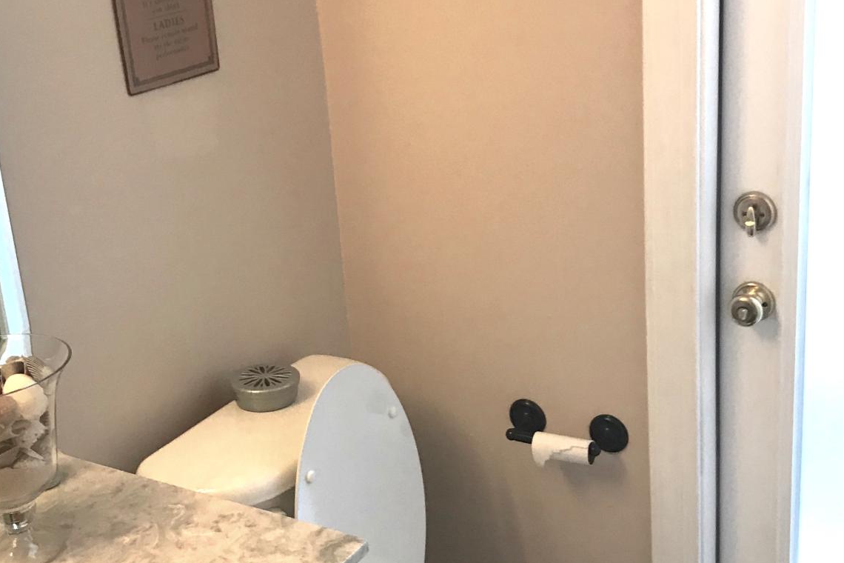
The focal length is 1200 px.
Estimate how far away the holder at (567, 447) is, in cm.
206.5
